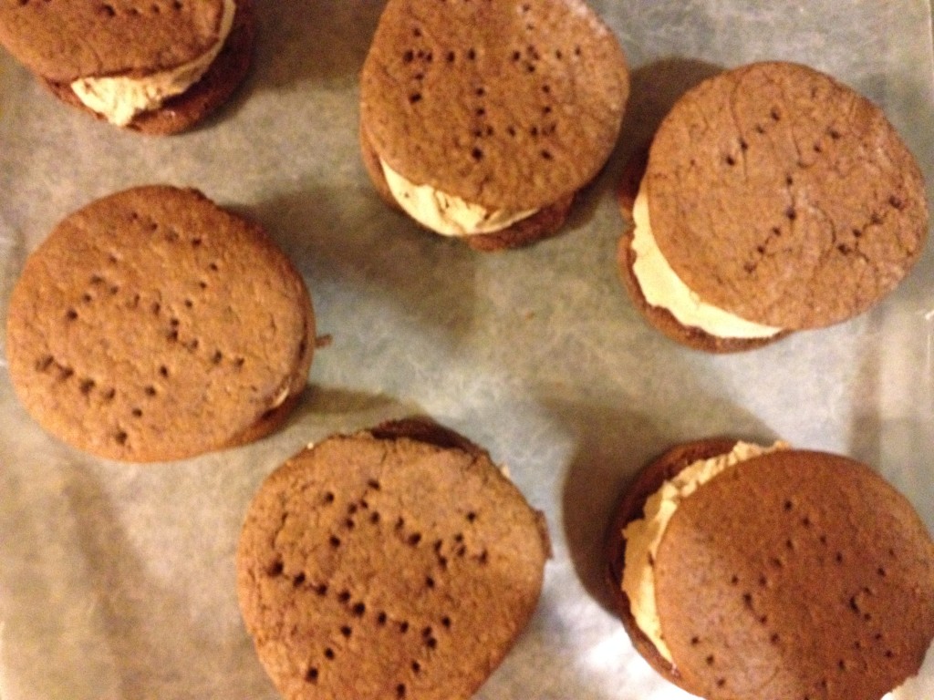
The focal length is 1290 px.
The width of the ice cream sandwich at <158, 328> is 7.4 centimetres.
